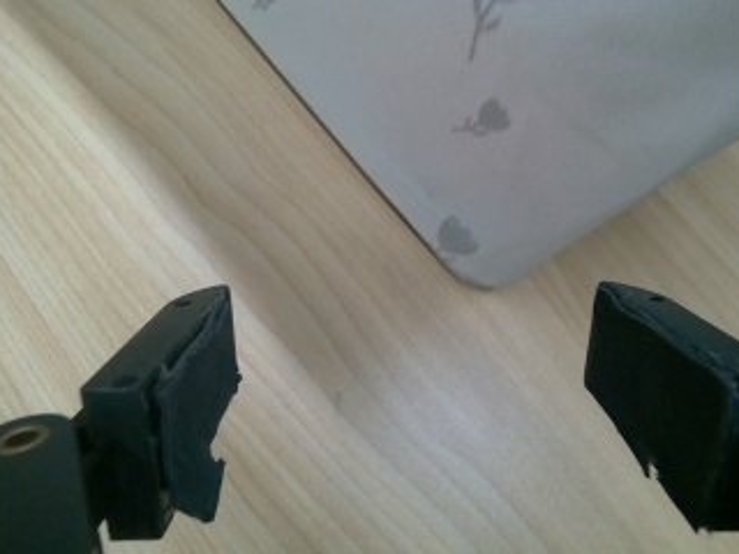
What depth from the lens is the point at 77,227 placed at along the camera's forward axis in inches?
7.23

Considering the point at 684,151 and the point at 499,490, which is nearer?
the point at 684,151

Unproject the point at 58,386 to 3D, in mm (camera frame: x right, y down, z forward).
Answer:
(-102, 36, 164)

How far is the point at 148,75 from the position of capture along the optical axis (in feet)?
0.711

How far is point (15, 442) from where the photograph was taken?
6.2cm

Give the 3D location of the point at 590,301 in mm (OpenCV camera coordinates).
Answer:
(107, 12, 244)

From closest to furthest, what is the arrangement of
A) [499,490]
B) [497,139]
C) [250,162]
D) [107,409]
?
[107,409] < [497,139] < [499,490] < [250,162]

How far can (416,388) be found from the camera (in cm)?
20.0

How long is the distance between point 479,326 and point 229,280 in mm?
107

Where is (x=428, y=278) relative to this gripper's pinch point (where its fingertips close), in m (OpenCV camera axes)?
(0.017, -0.006, 0.109)

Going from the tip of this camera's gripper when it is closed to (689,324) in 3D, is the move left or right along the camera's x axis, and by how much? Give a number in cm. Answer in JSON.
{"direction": "right", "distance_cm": 4.1}

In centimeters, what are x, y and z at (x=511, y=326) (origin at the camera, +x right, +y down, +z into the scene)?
(6.3, 2.2, 22.4)

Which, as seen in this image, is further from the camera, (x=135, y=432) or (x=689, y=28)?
(x=689, y=28)

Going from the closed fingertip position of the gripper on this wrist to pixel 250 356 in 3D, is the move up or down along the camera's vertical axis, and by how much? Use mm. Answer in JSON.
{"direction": "down", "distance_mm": 23}

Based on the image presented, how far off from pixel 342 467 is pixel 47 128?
0.172 metres

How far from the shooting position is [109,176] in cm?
19.5

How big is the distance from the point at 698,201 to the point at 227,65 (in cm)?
27.8

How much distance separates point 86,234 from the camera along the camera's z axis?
0.184 m

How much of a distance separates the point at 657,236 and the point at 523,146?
0.161 m

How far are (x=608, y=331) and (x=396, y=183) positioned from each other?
0.448 feet

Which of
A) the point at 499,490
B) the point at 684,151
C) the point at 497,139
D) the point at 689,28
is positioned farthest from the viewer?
the point at 499,490

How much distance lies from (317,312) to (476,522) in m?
0.100

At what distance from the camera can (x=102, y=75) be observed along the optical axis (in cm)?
21.0

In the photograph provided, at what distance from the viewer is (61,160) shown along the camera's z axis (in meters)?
0.191

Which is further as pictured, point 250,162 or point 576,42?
point 250,162

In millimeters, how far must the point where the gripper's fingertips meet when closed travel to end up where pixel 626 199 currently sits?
86

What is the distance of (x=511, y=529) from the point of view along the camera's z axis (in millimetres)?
191
